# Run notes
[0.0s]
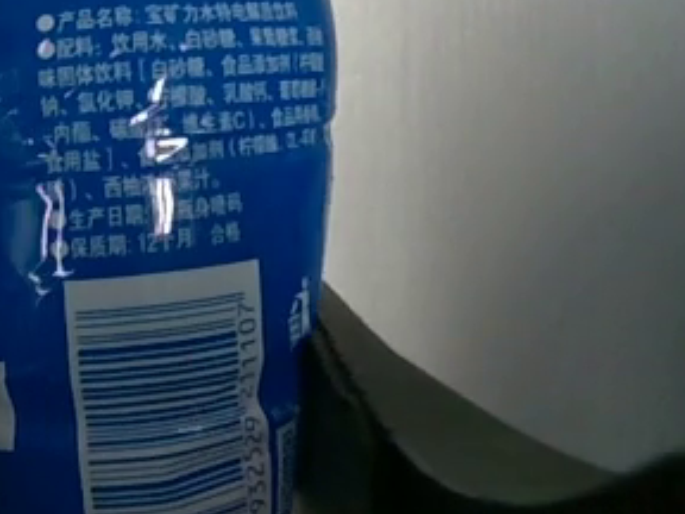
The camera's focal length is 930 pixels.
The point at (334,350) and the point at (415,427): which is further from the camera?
point at (334,350)
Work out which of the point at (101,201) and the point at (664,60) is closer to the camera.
point at (101,201)
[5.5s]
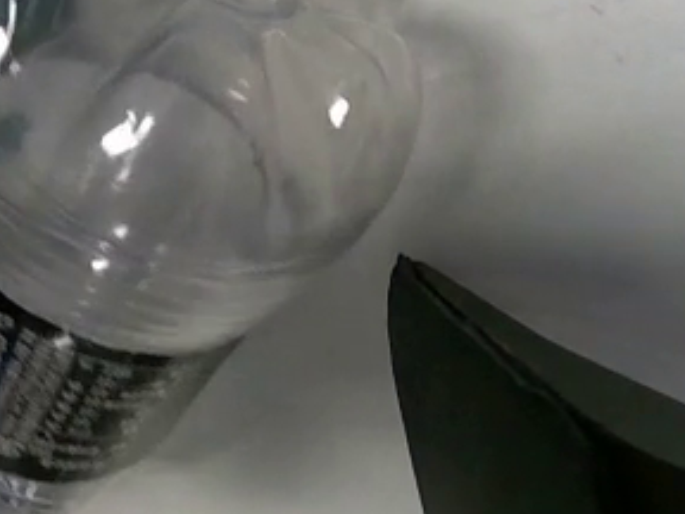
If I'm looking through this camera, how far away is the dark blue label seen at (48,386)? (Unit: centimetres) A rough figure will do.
13
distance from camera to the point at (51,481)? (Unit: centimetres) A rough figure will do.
14
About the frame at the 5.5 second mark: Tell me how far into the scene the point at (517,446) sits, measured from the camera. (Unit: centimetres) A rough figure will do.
10
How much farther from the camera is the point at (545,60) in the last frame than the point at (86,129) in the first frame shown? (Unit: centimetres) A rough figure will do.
4
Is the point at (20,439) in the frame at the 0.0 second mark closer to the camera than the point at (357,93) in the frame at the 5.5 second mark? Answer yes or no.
yes
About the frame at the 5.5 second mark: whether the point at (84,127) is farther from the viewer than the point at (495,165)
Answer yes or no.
no
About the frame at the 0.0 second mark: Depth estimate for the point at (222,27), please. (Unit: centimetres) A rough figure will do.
9
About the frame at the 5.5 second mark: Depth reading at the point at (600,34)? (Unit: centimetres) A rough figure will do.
12
